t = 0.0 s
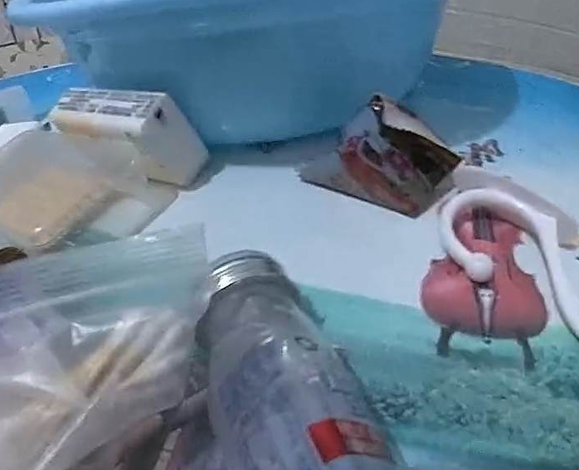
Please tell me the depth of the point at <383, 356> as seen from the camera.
about 15.2 cm
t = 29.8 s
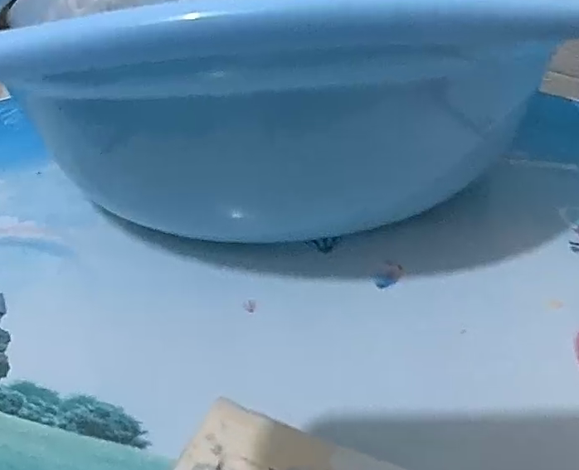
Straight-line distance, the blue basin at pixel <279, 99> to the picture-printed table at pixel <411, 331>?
about 7.7 cm
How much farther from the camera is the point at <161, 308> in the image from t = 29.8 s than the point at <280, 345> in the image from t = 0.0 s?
3.5 cm
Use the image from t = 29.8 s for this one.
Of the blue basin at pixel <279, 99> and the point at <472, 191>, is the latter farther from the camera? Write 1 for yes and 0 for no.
1
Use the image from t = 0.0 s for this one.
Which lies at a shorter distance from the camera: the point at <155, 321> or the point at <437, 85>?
the point at <155, 321>
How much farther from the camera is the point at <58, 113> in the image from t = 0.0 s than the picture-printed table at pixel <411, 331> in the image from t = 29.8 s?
7.2 cm
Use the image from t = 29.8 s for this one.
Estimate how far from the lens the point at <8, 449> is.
about 12.2 cm
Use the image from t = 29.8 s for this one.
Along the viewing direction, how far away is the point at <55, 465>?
about 11.8 cm
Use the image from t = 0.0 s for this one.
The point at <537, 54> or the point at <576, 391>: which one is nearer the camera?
the point at <576, 391>
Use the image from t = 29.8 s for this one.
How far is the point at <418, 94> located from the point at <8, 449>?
about 14.5 cm
